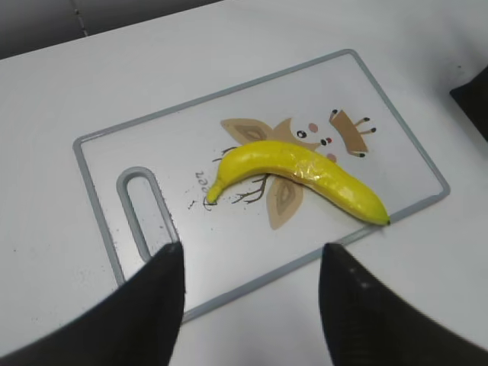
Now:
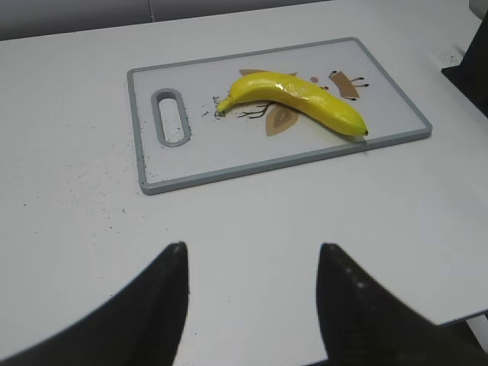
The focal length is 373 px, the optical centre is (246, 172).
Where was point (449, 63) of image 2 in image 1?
[456, 78]
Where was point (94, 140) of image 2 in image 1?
[60, 267]
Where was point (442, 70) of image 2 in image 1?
[451, 92]
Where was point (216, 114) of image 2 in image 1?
[206, 203]
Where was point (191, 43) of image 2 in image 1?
[145, 74]
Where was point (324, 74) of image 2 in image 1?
[323, 118]
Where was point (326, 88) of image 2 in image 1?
[329, 140]
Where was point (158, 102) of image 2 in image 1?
[126, 188]
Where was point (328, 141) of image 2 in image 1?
[342, 225]
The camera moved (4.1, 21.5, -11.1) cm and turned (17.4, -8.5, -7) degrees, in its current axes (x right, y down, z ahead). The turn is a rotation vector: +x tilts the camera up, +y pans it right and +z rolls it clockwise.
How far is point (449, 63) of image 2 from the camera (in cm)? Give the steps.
Match in image 1: (456, 78)
Lens distortion: small
Without the rotation = (456, 78) rotated by (-17.4, 8.5, 7) degrees = (535, 221)
Disparity in y = 221 - 63 = 158 px
Pixels from centre = 221 - 172 = 49 px
Depth = (focal length · move down - pixels from centre · move ahead) / disparity = (373 · 21.5 - 49 · (-11.1)) / 158 = (8019.5 - (-543.9)) / 158 = 8563.4 / 158 = 54.2 cm
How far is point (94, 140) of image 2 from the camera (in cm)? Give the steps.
Match in image 1: (60, 267)
Lens distortion: small
Without the rotation = (60, 267) rotated by (-17.4, 8.5, 7) degrees = (90, 368)
Disparity in y = 368 - 140 = 228 px
Pixels from centre = 368 - 172 = 196 px
Depth = (focal length · move down - pixels from centre · move ahead) / disparity = (373 · 21.5 - 196 · (-11.1)) / 228 = (8019.5 - (-2175.6)) / 228 = 10195.1 / 228 = 44.7 cm
